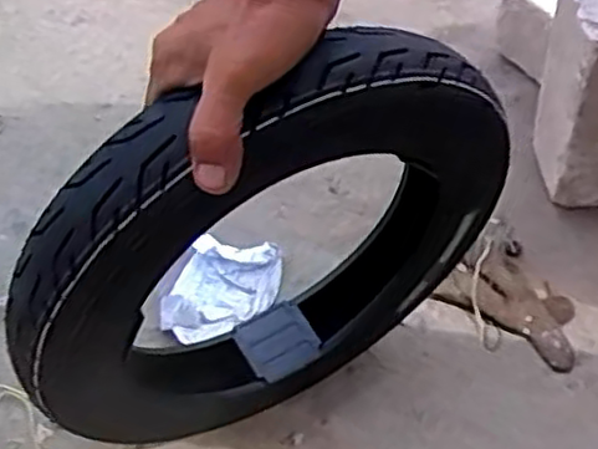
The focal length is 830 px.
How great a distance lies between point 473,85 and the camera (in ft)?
1.62

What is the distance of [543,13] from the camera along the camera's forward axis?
0.86 m

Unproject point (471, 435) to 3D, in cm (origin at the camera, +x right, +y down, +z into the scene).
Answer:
(13.8, 16.9, 67.8)

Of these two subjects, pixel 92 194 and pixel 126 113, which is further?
pixel 126 113

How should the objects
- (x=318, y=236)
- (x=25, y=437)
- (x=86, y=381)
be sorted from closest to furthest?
(x=86, y=381) < (x=25, y=437) < (x=318, y=236)

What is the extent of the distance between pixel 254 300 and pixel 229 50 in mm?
387

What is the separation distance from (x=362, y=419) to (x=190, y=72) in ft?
1.24

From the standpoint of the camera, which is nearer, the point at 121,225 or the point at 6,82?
the point at 121,225

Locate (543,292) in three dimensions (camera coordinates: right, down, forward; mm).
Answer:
(217, 61, 756)

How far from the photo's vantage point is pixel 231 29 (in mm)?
391

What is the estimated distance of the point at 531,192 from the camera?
82.8 cm

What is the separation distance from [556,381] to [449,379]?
0.09 meters

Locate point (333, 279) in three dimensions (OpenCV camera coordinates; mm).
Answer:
(28, 44, 678)

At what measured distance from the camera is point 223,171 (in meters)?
0.40

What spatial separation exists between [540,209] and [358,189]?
0.17 meters

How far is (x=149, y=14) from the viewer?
1.07 meters

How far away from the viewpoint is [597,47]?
0.66 metres

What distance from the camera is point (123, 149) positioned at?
42.0 cm

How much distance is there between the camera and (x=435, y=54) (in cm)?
47.3

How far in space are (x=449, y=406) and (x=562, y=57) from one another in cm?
30.8

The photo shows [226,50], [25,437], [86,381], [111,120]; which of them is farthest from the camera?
[111,120]

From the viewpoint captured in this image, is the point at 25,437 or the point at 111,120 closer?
the point at 25,437

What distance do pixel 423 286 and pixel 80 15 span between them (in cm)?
59.7
